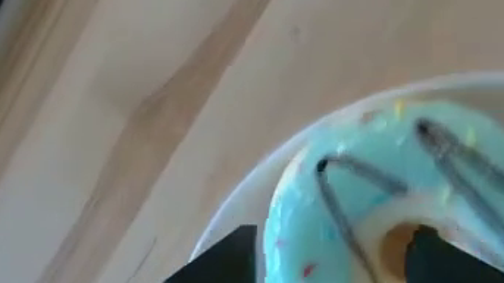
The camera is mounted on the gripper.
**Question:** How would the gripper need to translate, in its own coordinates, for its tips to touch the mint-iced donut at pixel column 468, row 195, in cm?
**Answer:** Right 2.6 centimetres, then up 1.6 centimetres, then back 0.5 centimetres

